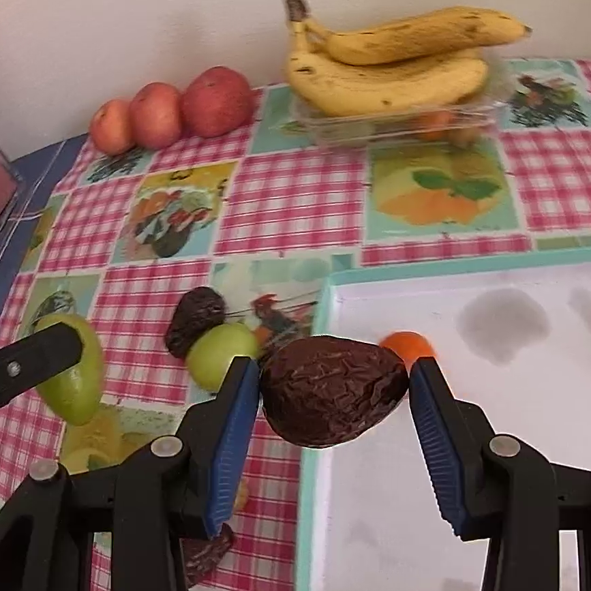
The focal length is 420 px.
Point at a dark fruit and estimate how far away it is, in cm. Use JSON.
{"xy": [326, 390], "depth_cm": 10.8}
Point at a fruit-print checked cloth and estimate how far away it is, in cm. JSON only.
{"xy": [576, 181], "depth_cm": 28.8}
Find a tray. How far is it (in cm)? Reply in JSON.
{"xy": [386, 584], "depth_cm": 17.9}
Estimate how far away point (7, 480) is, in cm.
25.7
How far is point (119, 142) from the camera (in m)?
0.453
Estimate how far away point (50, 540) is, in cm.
4.5
